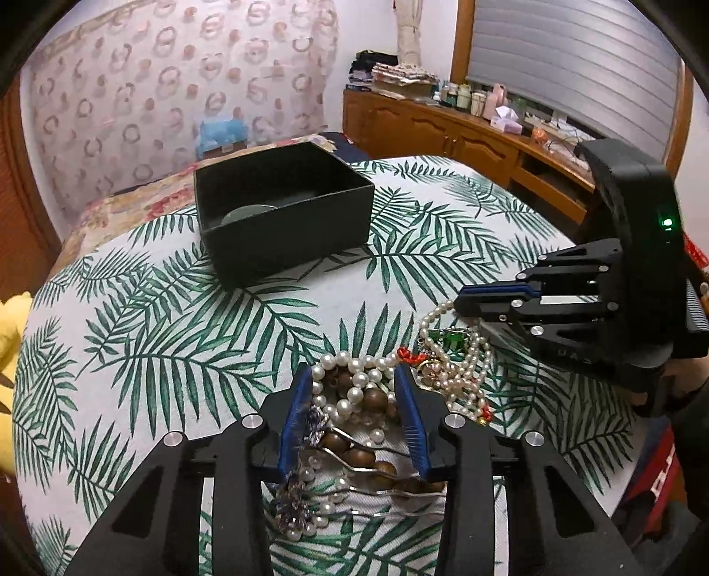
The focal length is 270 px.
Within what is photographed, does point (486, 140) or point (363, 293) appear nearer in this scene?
point (363, 293)

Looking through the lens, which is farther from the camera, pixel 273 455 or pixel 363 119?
pixel 363 119

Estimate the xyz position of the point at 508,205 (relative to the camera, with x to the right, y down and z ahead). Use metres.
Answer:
(0.212, -0.131, 0.314)

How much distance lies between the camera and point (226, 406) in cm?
13.5

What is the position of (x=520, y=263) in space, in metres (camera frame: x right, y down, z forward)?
(0.166, -0.038, 0.235)

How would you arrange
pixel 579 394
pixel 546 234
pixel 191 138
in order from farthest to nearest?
1. pixel 191 138
2. pixel 546 234
3. pixel 579 394

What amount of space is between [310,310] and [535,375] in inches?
6.56

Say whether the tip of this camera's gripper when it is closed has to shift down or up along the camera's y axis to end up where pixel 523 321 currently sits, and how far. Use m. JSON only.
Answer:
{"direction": "up", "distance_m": 0.023}

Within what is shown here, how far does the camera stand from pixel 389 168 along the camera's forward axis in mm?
349

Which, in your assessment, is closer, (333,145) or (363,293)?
(363,293)

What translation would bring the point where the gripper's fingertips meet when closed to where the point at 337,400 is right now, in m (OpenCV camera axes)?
(-0.008, 0.016, 0.002)

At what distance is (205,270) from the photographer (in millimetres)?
202

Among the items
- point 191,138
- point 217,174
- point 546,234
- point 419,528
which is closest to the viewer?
point 419,528

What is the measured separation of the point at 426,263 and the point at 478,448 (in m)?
0.178

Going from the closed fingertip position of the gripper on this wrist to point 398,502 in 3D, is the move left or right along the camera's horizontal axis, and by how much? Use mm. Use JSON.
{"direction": "right", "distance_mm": 22}

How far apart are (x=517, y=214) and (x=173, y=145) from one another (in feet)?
6.736

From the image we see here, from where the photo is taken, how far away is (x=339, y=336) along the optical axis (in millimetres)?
172

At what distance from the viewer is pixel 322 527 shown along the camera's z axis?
9.8 cm

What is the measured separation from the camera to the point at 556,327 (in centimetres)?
11.4

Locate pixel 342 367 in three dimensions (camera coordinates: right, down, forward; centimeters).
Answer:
(-0.6, 3.3, 13.2)

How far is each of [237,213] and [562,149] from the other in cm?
153.7

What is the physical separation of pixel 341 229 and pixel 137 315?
0.593 ft

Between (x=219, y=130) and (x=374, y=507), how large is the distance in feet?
6.855

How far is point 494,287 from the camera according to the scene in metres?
0.169

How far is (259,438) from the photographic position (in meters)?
0.070

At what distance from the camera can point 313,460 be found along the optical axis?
0.116m

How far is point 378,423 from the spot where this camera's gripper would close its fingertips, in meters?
0.031
